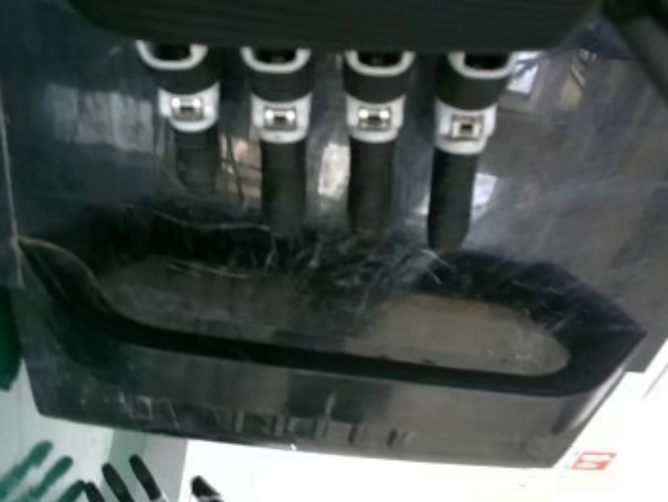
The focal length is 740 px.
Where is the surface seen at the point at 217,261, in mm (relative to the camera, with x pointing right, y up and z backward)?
(-38, -4, -242)

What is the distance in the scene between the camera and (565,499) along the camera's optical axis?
115.2cm

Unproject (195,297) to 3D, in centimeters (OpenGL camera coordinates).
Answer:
(-4.7, -1.6, -24.8)

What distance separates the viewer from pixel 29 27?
18.3 centimetres

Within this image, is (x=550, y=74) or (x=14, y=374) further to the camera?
(x=14, y=374)

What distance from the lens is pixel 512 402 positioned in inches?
9.39

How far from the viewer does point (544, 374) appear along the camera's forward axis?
0.807ft

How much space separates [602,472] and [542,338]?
98.6 cm

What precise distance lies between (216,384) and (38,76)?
108 millimetres

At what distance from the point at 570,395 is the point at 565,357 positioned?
0.020 metres

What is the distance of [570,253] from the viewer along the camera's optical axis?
0.791 feet

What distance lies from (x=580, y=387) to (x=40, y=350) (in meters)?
0.206

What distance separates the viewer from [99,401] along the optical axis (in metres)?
0.308

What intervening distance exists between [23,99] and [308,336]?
0.394 ft

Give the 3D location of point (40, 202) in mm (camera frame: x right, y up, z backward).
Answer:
(-93, 14, -223)

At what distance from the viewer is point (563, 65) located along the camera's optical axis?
195 mm

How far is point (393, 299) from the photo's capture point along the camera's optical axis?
252 millimetres

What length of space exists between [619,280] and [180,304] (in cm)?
15.2

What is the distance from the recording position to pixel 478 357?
0.822 ft
